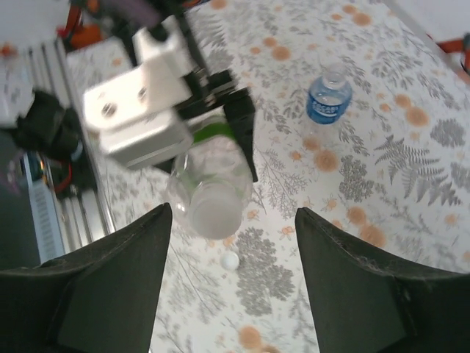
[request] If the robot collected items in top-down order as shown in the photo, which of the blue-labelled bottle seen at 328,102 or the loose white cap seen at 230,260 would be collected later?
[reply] the loose white cap
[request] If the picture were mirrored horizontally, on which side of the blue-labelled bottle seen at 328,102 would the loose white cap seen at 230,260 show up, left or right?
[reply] right
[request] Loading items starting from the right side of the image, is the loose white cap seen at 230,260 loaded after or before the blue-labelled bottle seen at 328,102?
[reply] after
